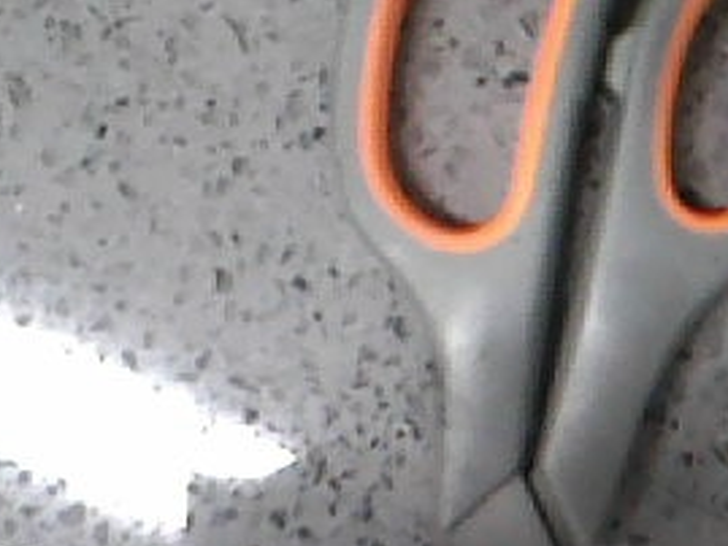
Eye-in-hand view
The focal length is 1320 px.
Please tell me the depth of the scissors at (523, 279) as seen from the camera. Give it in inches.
6.8 inches
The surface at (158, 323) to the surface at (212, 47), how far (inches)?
1.5 inches
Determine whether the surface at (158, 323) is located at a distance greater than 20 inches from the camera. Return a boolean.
false
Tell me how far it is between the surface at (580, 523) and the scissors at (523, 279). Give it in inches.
1.3 inches
